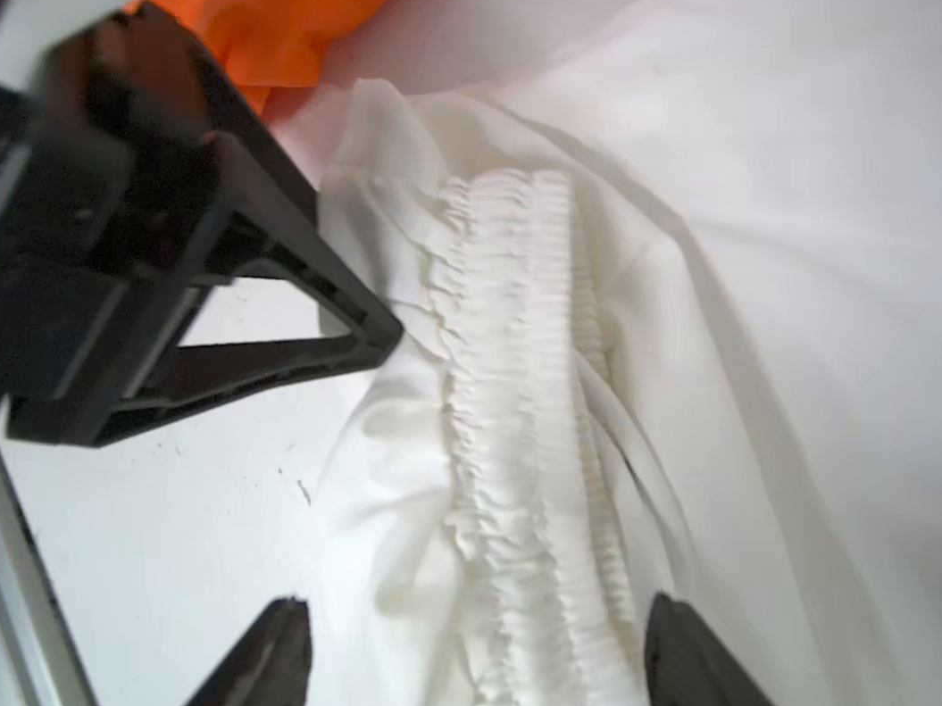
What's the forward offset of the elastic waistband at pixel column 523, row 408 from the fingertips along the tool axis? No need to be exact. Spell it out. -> Sixty-two millimetres
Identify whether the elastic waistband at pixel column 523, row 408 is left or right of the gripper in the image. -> Right
